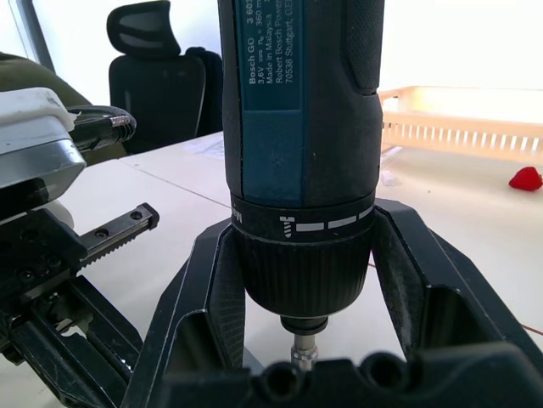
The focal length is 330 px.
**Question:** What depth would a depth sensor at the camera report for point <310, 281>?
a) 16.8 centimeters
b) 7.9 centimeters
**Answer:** b

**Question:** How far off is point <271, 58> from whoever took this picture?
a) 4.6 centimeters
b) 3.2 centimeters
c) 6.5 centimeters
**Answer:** c

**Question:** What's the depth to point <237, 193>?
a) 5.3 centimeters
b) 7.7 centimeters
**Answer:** b

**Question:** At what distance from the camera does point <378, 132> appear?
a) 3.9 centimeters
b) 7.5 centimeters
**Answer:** b

